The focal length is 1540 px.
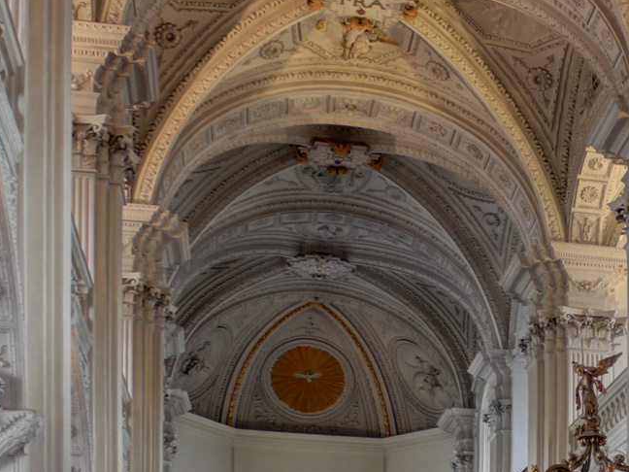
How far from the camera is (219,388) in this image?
125 feet

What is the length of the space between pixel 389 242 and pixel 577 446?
1241 centimetres

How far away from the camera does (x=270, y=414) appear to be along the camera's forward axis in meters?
38.7

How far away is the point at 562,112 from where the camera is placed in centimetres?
2349

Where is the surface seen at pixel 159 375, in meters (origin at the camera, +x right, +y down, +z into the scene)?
(-2.49, 2.26, 25.32)

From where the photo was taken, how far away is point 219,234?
30397 mm

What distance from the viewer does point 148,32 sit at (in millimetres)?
21825

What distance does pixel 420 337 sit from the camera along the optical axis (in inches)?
1447

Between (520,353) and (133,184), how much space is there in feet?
27.5

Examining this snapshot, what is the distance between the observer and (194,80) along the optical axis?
22.8 metres

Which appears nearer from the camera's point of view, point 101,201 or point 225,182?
point 101,201

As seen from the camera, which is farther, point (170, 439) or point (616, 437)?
point (170, 439)

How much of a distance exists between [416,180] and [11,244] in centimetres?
1809

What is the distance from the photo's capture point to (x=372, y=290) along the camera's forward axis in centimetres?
3598

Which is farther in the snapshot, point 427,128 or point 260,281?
point 260,281

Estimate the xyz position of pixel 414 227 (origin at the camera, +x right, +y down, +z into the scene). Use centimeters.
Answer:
(198, -17, 3044)

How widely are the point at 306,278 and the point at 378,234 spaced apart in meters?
4.23

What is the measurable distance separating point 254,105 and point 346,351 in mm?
14983

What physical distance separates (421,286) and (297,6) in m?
13.4

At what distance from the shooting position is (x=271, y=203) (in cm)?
2997

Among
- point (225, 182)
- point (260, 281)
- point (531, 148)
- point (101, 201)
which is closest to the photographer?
point (101, 201)

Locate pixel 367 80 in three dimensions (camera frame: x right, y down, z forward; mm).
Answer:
(845, -2464, 24574)

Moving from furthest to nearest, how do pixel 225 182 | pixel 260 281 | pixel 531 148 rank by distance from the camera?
1. pixel 260 281
2. pixel 225 182
3. pixel 531 148
